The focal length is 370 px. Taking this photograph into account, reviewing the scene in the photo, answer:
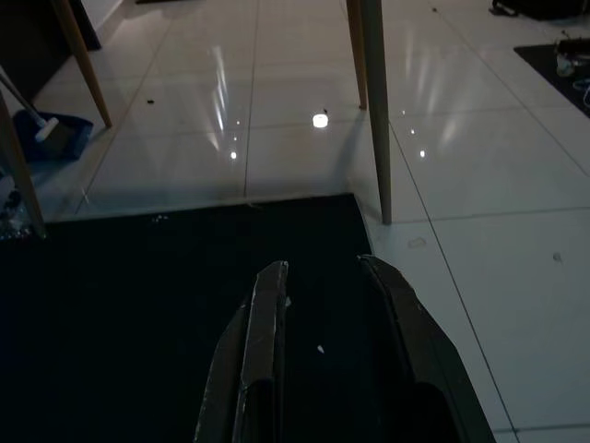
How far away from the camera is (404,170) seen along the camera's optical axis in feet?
4.008

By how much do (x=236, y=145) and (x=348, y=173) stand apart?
43.4 centimetres

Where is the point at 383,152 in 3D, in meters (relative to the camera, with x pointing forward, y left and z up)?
(0.926, -0.221, 0.166)

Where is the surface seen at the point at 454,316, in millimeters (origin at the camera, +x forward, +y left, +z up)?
(869, -370, -222)

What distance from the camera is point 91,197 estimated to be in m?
1.233

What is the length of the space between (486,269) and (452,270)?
0.280ft

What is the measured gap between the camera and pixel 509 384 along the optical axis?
0.767 m

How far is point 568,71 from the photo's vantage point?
1.533 meters

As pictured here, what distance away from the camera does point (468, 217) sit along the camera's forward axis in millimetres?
1067

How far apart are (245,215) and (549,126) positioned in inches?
44.24

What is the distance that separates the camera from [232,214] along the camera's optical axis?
1.134m

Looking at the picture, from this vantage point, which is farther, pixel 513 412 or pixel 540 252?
pixel 540 252

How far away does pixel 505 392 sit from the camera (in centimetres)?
75.6

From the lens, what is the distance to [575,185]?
1129 mm

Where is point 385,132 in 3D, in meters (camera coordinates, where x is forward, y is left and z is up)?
(0.899, -0.219, 0.209)

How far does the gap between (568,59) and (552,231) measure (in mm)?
944

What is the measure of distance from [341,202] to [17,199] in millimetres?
1056

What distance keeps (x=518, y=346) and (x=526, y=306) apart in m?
0.108

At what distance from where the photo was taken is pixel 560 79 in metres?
1.538
